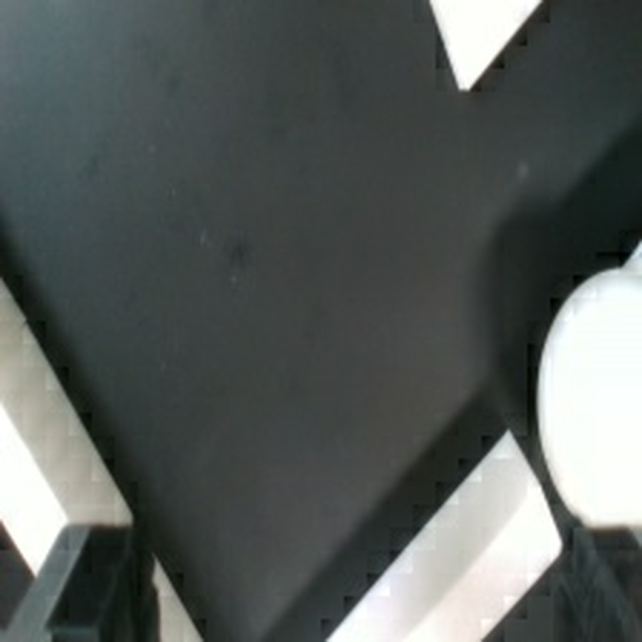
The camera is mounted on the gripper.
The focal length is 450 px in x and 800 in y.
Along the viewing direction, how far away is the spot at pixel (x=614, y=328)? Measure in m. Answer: 0.159 m
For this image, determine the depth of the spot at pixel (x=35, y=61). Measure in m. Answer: 0.176 m
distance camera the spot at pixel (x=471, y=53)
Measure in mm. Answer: 170 mm
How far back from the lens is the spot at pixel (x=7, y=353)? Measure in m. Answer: 0.177 m
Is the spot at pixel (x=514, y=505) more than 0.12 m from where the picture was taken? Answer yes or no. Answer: Yes
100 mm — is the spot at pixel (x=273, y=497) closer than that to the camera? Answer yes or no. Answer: No
